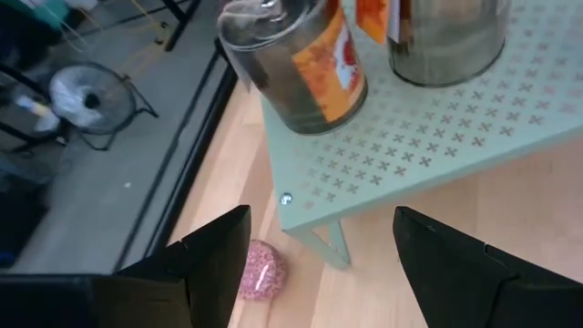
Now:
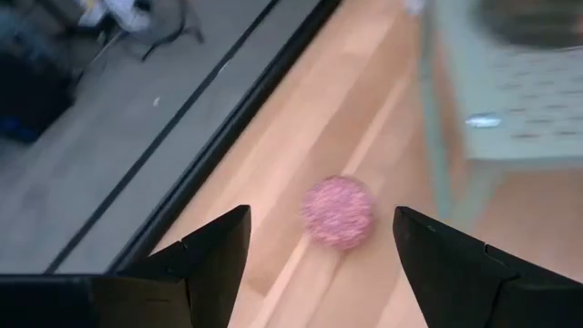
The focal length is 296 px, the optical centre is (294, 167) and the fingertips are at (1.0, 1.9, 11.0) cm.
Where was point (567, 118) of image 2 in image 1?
[332, 186]
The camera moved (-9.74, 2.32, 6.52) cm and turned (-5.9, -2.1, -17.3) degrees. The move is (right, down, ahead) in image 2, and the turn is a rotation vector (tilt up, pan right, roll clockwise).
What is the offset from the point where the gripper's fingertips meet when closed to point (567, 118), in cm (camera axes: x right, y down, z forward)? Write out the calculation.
Same point in image 1: (332, 186)
Lens distortion: small
Corrected for the turn = (332, 186) rotated by (5.9, 2.1, 17.3) degrees = (340, 168)
Parallax in x = 340 - 567 = -227 px
Pixels from centre = 340 - 294 = 46 px
Depth = (focal length * move right - pixels from centre * move ahead) / parallax = (296 * (-9.74) - 46 * 6.52) / (-227) = (-2883.04 - 299.92) / (-227) = -3182.96 / (-227) = 14.0 cm
Right of the camera: about 13.1 cm
Down from the camera: about -2.3 cm
From the fingertips = (right, down, depth) - fingertips = (13.1, -2.3, 14.0) - (1.0, 1.9, 11.0) = (12.1, -4.2, 3.0) cm
Is that point where the fingertips would close? no
